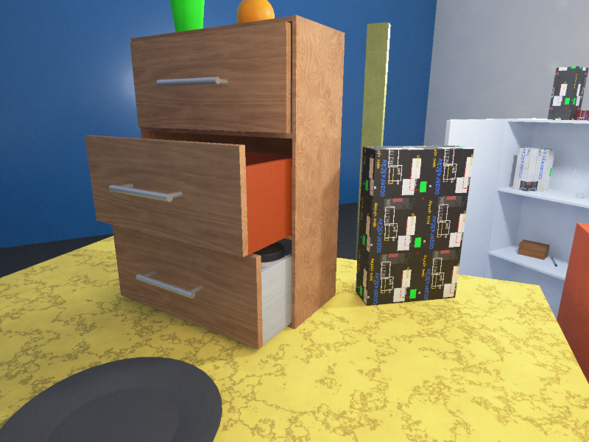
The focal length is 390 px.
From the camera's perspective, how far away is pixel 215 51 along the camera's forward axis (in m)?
0.647

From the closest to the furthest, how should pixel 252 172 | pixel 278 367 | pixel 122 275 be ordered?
pixel 252 172 < pixel 278 367 < pixel 122 275

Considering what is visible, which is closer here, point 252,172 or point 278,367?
point 252,172

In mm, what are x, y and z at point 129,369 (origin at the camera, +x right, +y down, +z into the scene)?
(-242, 217, 578)

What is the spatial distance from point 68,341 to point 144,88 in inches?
18.79

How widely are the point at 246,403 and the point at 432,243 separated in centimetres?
46.9

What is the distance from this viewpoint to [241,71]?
62.8 cm

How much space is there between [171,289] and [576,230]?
0.831m

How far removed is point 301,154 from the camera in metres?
0.638

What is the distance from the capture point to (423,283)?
31.71 inches

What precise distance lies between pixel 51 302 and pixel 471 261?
4.571 feet

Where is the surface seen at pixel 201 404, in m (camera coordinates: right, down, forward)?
(-0.121, 0.238, 0.510)

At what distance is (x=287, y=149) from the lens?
82.1 cm

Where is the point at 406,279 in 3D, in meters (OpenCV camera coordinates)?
(0.225, 0.118, 0.794)

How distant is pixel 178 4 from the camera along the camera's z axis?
0.740 m

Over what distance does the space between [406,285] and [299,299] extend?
238 mm

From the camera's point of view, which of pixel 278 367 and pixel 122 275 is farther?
pixel 122 275

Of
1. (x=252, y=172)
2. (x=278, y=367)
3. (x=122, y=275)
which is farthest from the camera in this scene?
(x=122, y=275)

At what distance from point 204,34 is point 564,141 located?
1396mm

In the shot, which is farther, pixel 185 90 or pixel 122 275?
pixel 122 275

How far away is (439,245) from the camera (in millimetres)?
788

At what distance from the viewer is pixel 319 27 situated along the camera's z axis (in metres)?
0.626

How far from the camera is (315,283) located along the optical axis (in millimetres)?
752
